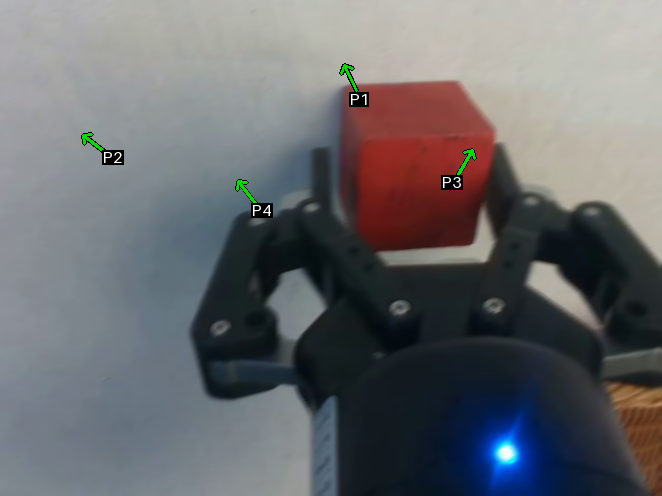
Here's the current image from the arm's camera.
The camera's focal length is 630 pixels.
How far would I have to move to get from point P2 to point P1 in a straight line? 4.3 in
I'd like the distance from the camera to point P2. 10.1 in
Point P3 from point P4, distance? 4.3 in
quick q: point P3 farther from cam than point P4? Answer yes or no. no
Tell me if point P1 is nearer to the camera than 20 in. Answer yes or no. yes
